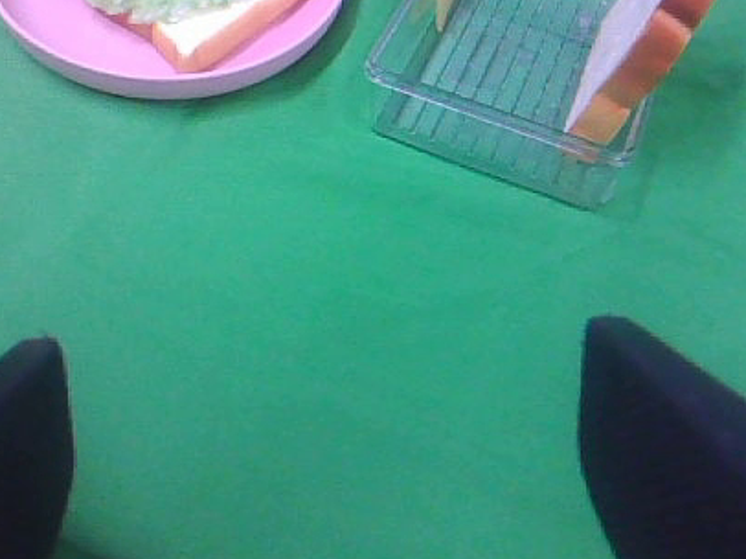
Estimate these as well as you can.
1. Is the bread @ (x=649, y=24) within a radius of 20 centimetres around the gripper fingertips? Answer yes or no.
No.
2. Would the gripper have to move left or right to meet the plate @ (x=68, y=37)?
left
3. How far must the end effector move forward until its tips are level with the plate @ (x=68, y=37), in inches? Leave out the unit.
15.5
